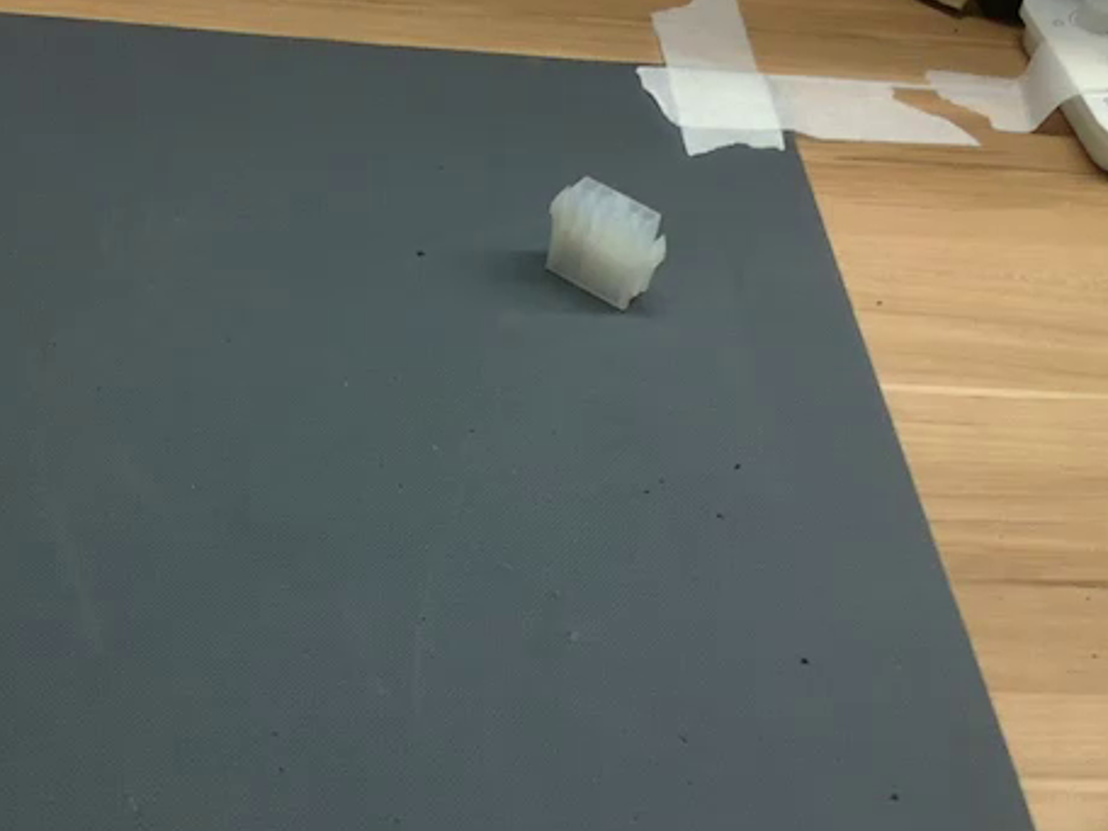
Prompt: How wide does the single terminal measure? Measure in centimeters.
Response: Something like 3 centimetres.

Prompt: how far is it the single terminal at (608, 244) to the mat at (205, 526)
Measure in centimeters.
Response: They're about 12 centimetres apart.

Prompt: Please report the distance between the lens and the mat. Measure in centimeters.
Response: Estimated at 31 centimetres.

